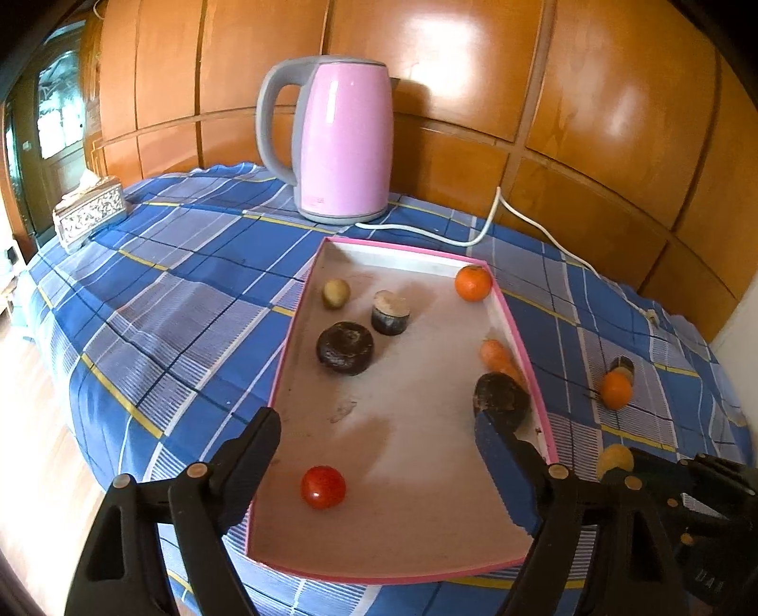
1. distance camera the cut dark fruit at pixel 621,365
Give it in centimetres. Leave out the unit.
24
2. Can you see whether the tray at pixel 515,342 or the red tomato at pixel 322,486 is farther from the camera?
tray
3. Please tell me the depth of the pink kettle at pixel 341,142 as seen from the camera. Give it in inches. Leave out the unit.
12
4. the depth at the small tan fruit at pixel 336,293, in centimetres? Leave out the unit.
25
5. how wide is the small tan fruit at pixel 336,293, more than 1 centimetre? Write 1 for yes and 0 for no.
1
